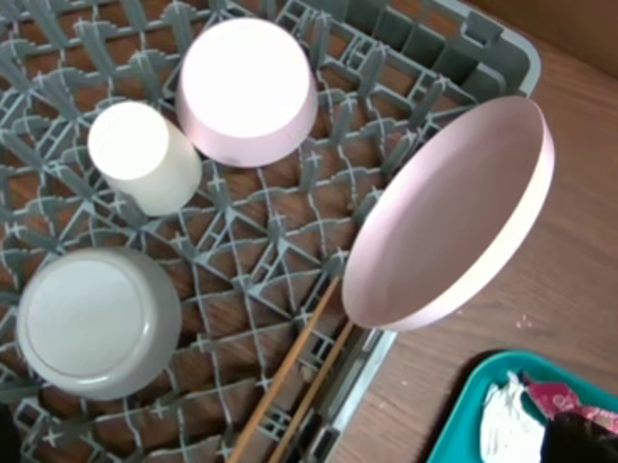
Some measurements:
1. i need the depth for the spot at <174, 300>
41.4 cm
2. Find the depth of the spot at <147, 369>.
38.3 cm
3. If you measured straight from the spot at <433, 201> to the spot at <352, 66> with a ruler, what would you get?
16.8 cm
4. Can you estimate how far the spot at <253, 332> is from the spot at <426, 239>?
16.2 cm
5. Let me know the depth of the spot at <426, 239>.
40.1 cm
